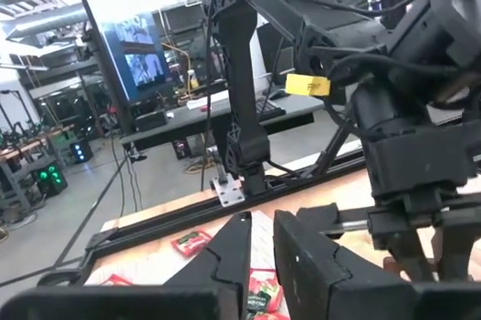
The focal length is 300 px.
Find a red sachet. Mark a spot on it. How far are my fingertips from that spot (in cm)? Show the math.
Where the fingertips would meet: pixel (258, 218), depth ≈ 11.0 cm
Red sachet: pixel (190, 244), depth ≈ 54.0 cm
Ahead = object depth - fingertip depth = 54.0 - 11.0 = 43.0 cm
Right of the fingertips ≈ -8.4 cm
Down from the fingertips ≈ 12.3 cm
Distance = sqrt(ahead^2 + right^2 + down^2) = sqrt(43.0^2 + (-8.4)^2 + 12.3^2) = 45.5 cm
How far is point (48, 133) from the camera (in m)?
4.754
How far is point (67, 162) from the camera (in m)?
5.066
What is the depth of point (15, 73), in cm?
449.6
